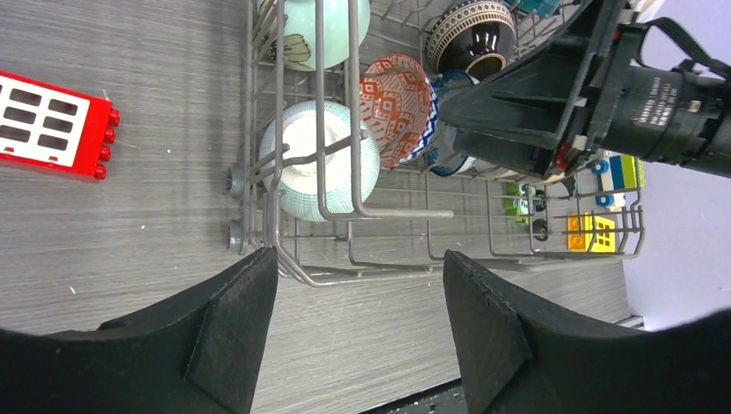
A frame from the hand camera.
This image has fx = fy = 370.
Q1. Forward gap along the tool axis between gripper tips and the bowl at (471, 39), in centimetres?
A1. 34.0 cm.

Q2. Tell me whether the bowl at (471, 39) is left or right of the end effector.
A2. Right.

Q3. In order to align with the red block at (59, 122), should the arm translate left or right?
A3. Left.

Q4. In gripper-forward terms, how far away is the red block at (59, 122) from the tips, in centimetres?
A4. 14.6 cm.

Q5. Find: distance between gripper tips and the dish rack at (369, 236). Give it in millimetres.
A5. 295 mm.

